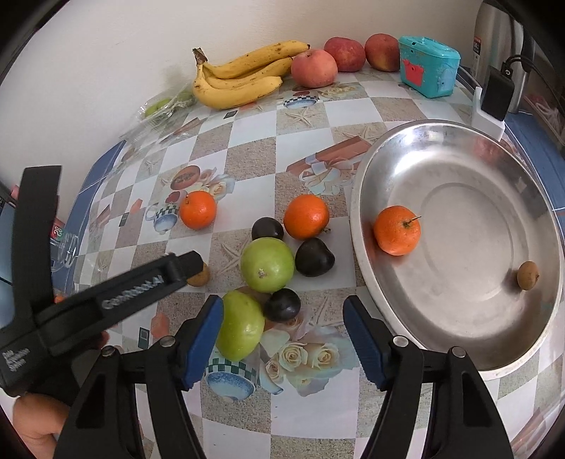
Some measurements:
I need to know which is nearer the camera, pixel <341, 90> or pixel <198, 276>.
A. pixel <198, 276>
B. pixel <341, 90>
A
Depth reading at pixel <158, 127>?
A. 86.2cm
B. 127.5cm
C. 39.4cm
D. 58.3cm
C
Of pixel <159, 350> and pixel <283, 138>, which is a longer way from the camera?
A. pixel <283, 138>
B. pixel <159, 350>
A
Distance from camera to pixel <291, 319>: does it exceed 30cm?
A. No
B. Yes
A
